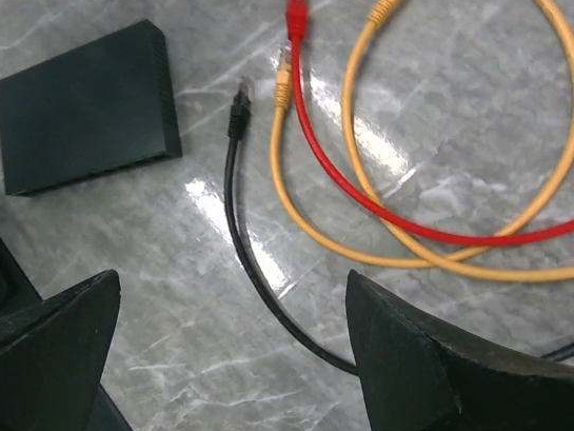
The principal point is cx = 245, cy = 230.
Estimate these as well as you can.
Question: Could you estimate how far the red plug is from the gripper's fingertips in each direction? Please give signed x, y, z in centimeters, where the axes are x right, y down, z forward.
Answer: (3.9, -16.8, 12.3)

